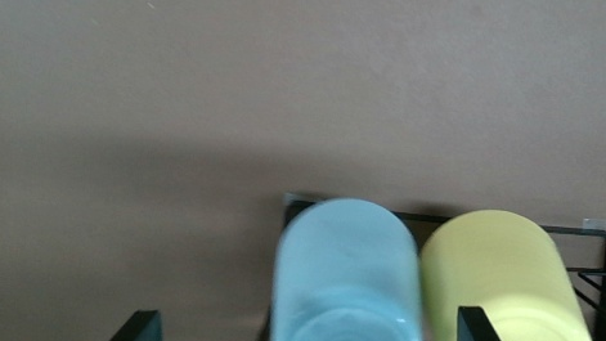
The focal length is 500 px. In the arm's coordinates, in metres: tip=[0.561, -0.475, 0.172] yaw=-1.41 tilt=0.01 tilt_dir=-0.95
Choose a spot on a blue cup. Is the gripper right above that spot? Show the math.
Blue cup: pixel (349, 308)
Going straight down, the gripper lands at: (315, 291)
Offset right in the image ≈ 0.013 m
Offset up in the image ≈ -0.004 m
Image right, in the arm's axes = (cos(yaw), sin(yaw)) = (cos(-1.41), sin(-1.41)) = (0.160, -0.987)
Image up, in the arm's axes = (-sin(yaw), cos(yaw)) = (0.987, 0.160)
Move = offset right × image right + offset up × image up = 0.013 × (0.160, -0.987) + (-0.004) × (0.987, 0.160) = (-0.002, -0.013) m
Target = tip + move = (0.561, -0.475) + (-0.002, -0.013) = (0.559, -0.488) m
Length of the move = √((-0.002)² + (-0.013)²) = 0.013 m
Lined up (within 0.02 m)? 0.013 < 0.02, so yes
